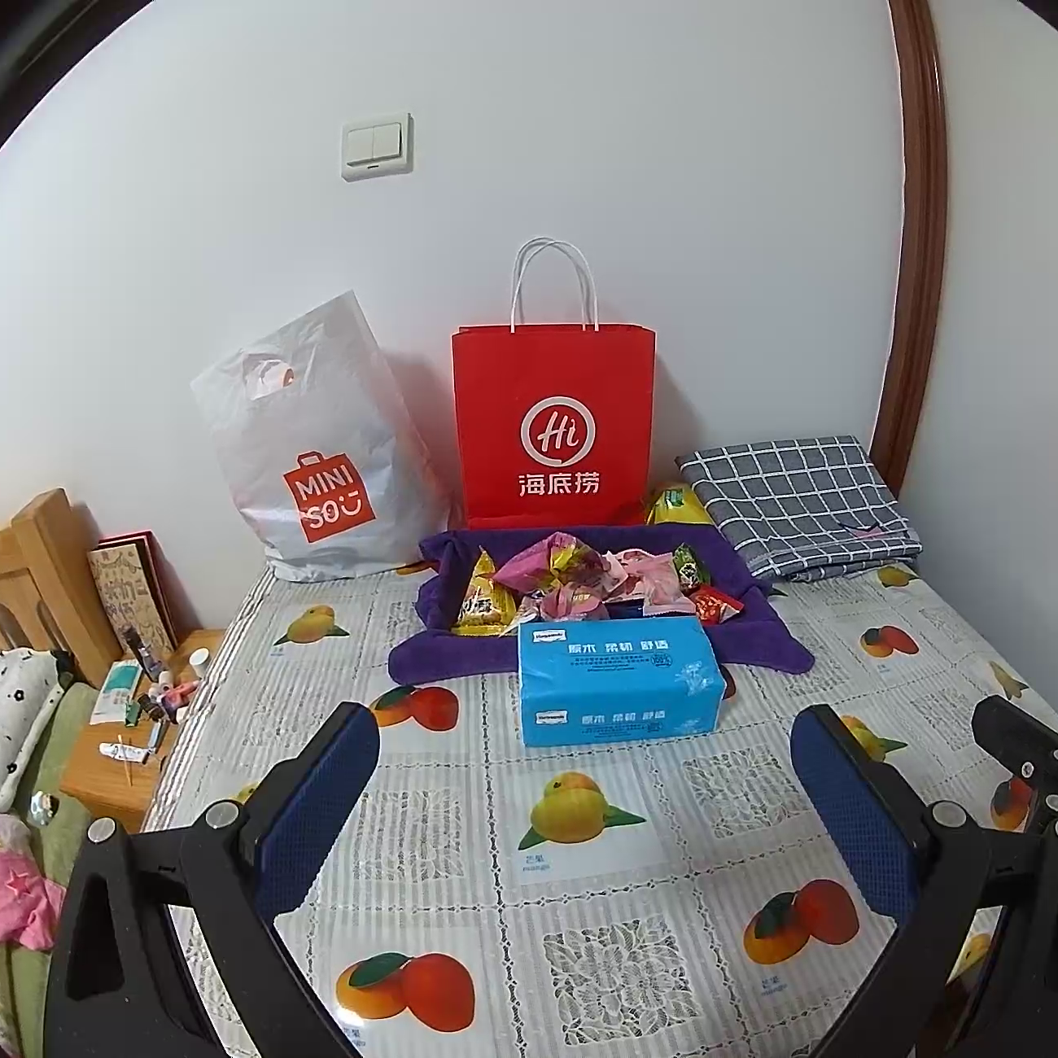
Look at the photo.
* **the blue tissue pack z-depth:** 14.2 inches
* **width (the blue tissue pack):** 3.9 inches
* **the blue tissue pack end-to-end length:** 5.9 inches
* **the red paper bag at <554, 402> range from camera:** 21.2 inches
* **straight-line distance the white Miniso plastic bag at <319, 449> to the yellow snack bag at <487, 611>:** 9.9 inches
